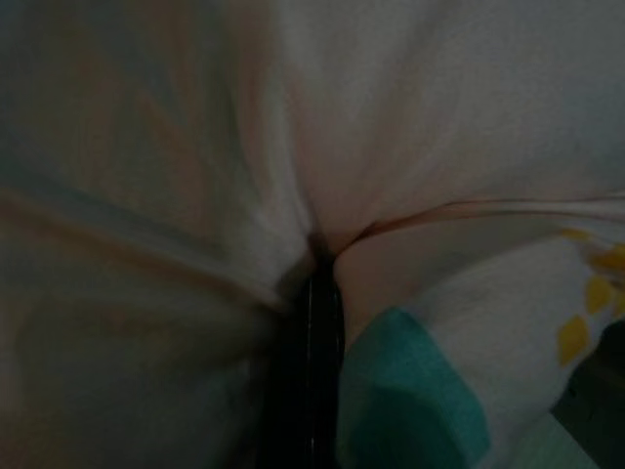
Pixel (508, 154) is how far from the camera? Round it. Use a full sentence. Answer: The photo places pixel (508, 154) at a depth of 7 centimeters.
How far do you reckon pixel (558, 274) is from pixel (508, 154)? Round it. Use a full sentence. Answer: The actual distance between pixel (558, 274) and pixel (508, 154) is close to 2 centimeters.
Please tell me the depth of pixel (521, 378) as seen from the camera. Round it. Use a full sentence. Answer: The camera depth at pixel (521, 378) is 6 centimeters.
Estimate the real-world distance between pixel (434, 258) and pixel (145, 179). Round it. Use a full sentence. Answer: Between pixel (434, 258) and pixel (145, 179), the distance is 6 centimeters.
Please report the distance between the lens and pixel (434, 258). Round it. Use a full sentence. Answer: The z-distance from the camera to pixel (434, 258) is 7 centimeters.
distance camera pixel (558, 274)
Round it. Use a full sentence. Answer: In this image, the depth of pixel (558, 274) is roughly 7 centimeters.
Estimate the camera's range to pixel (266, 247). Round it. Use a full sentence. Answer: Pixel (266, 247) appears at a camera distance of 8 centimeters.
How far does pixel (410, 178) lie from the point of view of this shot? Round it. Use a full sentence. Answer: In this image, the depth of pixel (410, 178) is roughly 8 centimeters.
